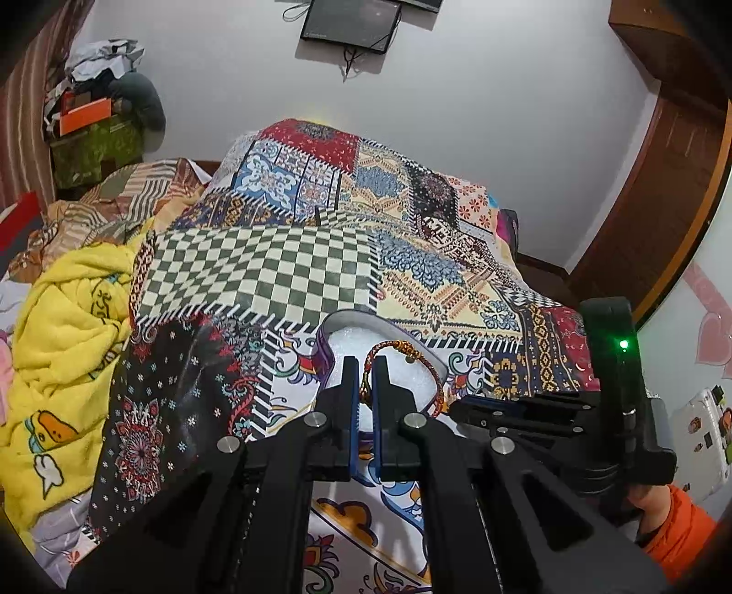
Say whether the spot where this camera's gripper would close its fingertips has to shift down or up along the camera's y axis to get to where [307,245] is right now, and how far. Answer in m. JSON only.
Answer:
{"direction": "up", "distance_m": 0.084}

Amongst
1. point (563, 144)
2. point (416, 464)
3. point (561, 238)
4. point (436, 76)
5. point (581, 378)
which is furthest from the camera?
point (561, 238)

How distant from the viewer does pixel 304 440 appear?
0.07 m

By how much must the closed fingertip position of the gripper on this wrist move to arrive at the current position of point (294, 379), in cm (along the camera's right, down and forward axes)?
(-5.2, 2.7, 6.3)

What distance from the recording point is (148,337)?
19.4cm

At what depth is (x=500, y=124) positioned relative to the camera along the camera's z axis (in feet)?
3.95

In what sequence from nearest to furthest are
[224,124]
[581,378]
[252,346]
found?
[252,346], [581,378], [224,124]

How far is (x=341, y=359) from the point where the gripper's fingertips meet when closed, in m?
0.07

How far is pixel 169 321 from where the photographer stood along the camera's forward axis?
0.20m

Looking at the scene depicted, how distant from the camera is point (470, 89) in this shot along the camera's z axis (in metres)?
1.08

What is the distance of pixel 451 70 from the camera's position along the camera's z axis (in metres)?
1.01

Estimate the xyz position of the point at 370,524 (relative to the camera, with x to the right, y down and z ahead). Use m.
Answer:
(0.002, 0.132, 0.121)

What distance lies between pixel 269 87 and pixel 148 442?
145.8cm

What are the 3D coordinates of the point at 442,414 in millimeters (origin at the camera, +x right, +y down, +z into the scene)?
(61, 98, 208)

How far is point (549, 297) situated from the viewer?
1676 millimetres

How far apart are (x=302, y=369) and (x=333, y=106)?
4.476 feet

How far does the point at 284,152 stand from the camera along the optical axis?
53.1 centimetres

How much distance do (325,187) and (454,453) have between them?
580 mm

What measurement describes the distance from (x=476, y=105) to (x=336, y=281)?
1.44 metres

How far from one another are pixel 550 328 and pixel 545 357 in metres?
0.05

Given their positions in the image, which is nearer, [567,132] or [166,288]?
[166,288]

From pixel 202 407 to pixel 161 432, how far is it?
4.4 cm

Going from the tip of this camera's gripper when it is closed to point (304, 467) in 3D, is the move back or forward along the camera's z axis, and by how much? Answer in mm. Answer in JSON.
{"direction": "back", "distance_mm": 70}

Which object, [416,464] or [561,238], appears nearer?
[416,464]

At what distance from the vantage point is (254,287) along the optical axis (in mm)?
223

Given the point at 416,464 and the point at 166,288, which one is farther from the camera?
the point at 166,288

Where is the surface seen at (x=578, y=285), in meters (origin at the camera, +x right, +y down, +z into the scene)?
(1.652, -0.073, 1.748)
